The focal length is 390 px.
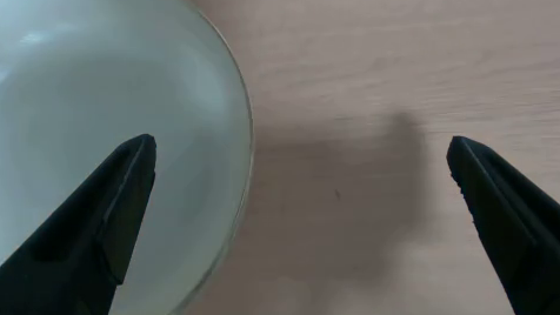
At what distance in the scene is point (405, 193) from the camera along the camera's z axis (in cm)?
17.6

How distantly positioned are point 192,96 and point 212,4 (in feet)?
0.185

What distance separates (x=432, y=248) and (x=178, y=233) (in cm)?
11.5

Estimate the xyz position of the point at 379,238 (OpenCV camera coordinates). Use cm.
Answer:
(4.5, 3.7, 17.6)

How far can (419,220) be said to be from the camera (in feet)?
0.567

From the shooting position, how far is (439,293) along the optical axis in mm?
169

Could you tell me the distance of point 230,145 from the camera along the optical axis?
178 millimetres

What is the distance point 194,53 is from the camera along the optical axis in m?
0.185

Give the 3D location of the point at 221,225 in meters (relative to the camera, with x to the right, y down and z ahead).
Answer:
(-0.026, 0.030, 0.170)

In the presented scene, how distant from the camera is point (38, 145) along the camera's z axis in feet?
0.653

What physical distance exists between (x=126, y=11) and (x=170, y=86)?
4.2cm

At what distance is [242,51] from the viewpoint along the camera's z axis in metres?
0.200

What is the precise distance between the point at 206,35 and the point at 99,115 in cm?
7.1

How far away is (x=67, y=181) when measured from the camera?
19.5cm

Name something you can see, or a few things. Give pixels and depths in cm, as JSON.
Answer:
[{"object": "dish", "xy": [31, 132], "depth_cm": 20.0}]
